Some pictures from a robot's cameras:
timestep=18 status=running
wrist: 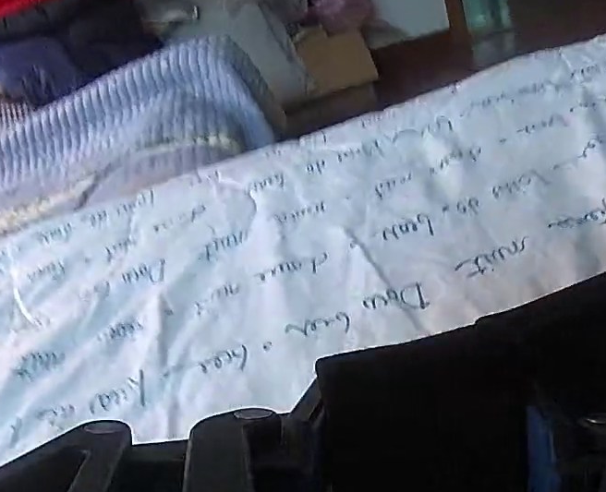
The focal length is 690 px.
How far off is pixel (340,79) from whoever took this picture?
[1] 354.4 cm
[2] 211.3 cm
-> 2
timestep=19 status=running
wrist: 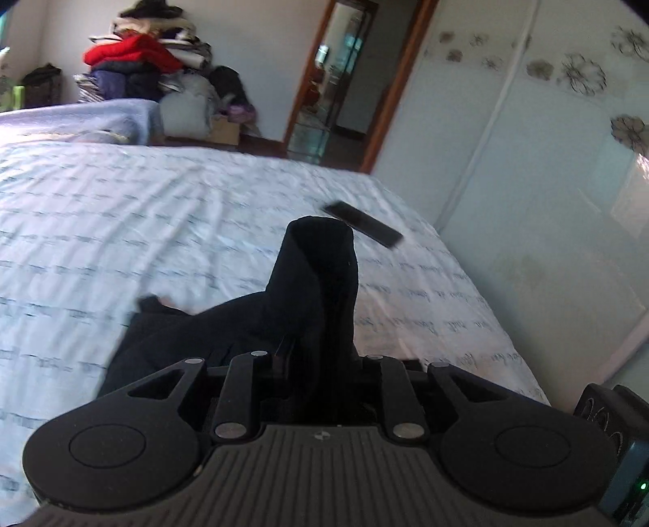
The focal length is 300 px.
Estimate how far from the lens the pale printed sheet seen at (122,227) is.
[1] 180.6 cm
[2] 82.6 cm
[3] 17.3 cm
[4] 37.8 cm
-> 4
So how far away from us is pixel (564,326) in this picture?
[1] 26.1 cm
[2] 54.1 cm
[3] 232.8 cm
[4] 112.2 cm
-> 2
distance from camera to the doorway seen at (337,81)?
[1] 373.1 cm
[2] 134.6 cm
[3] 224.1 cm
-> 1
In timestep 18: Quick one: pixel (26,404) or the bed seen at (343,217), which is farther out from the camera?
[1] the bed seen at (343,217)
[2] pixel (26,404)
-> 1
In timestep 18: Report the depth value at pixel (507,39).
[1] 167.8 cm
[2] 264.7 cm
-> 2
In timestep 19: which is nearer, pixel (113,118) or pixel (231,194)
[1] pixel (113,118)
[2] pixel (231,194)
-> 2
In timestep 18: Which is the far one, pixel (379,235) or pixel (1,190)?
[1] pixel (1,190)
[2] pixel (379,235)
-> 1
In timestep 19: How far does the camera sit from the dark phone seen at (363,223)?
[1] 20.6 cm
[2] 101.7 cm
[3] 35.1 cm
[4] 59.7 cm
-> 4
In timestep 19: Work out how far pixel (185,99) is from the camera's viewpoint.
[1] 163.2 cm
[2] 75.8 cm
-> 1
